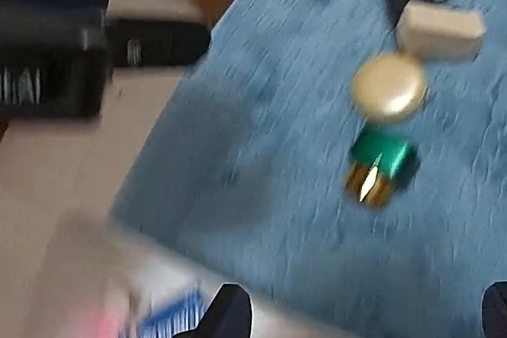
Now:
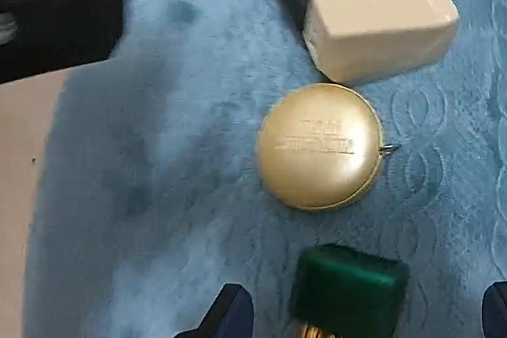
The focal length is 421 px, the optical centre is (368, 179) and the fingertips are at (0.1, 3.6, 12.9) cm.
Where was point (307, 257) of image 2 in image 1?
[368, 127]
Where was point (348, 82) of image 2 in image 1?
[414, 57]
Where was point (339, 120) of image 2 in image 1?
[404, 76]
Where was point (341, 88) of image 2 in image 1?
[409, 60]
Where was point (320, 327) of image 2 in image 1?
[363, 164]
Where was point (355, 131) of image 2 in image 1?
[411, 84]
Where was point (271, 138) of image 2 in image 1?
[363, 74]
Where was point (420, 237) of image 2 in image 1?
[433, 147]
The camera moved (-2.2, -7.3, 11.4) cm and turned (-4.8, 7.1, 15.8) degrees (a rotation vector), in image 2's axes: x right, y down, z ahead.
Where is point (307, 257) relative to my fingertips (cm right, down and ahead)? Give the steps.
In image 1: (368, 127)
Lens distortion: small
Corrected for the turn = (368, 127) rotated by (4.8, -7.1, -15.8) degrees = (296, 100)
Disparity in y = 100 - 257 = -157 px
Pixels from centre = 100 - 179 = -79 px
Depth = (focal length * move down - pixels from centre * move ahead) / disparity = (421 * (-7.3) - (-79) * 11.4) / (-157) = (-3073.3 - (-900.6)) / (-157) = -2172.7 / (-157) = 13.8 cm
Right of the camera = (x - centre x) * depth / focal length = (307 - 368) * 13.8 / 421 = -2.0 cm
Down from the camera = (y - centre y) * depth / focal length = (257 - 179) * 13.8 / 421 = 2.6 cm
Offset = (right, down, depth) - fingertips = (-2.0, 2.6, 13.8) - (0.1, 3.6, 12.9) = (-2.1, -1.0, 0.9) cm
Between the fingers? maybe
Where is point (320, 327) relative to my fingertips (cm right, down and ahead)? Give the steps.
In image 1: (363, 164)
Lens distortion: small
Corrected for the turn = (363, 164) rotated by (4.8, -7.1, -15.8) degrees = (302, 138)
Disparity in y = 138 - 327 = -189 px
Pixels from centre = 138 - 179 = -41 px
Depth = (focal length * move down - pixels from centre * move ahead) / disparity = (421 * (-7.3) - (-41) * 11.4) / (-189) = (-3073.3 - (-467.4)) / (-189) = -2605.9 / (-189) = 13.8 cm
Right of the camera ≈ -1.6 cm
Down from the camera ≈ 5.1 cm
Offset = (right, down, depth) - fingertips = (-1.6, 5.1, 13.8) - (0.1, 3.6, 12.9) = (-1.7, 1.5, 0.9) cm
Between the fingers? maybe
